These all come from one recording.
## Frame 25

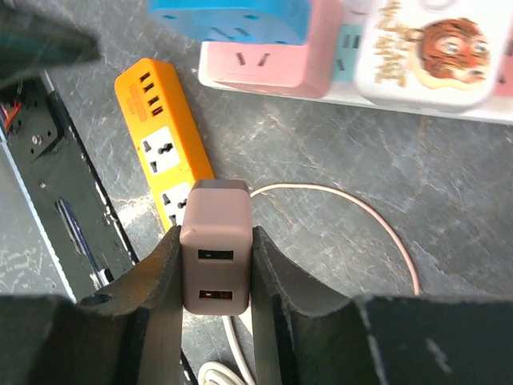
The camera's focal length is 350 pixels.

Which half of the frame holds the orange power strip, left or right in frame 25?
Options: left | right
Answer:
left
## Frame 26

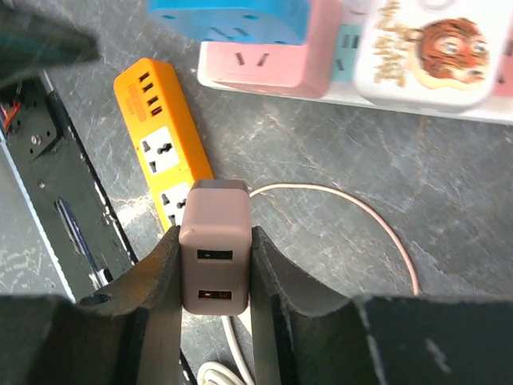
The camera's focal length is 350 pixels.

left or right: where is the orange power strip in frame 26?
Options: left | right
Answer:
left
